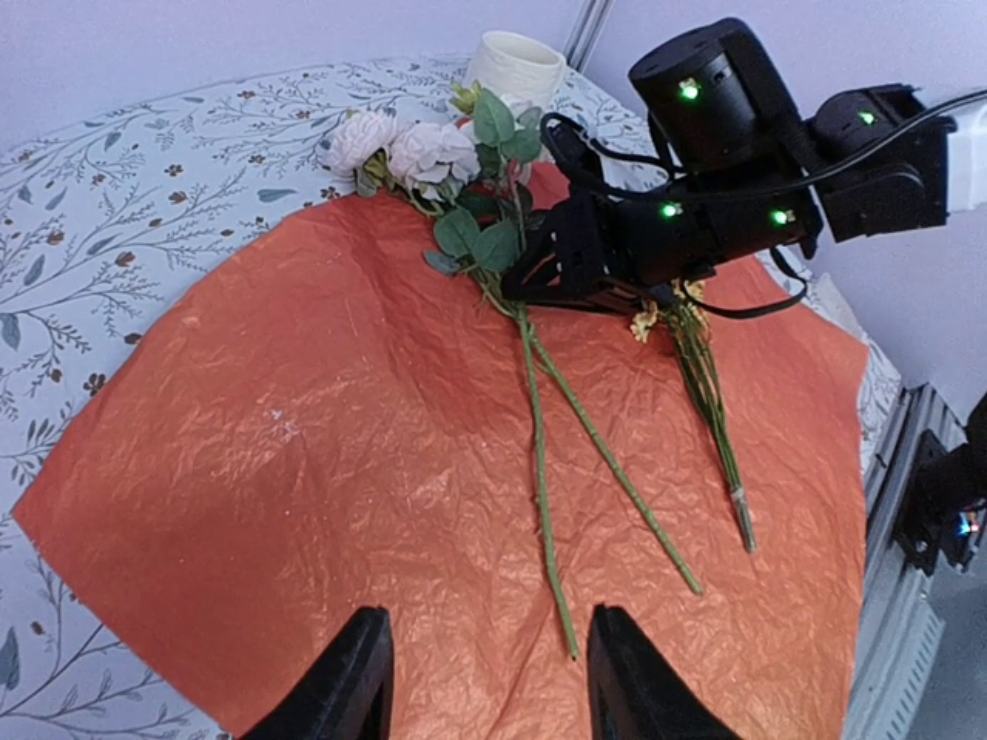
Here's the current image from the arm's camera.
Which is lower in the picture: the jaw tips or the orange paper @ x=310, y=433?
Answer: In the picture, the jaw tips appear lower than the orange paper @ x=310, y=433.
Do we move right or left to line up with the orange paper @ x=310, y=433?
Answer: I'm going with left.
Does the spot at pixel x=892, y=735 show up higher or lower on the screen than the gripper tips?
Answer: The spot at pixel x=892, y=735 is lower in the 2D image.
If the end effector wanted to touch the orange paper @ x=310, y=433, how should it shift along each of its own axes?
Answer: It's 0.096 metres left, 0.062 metres down and 0.164 metres forward in the gripper's frame.
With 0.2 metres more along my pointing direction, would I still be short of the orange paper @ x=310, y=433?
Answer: Nope
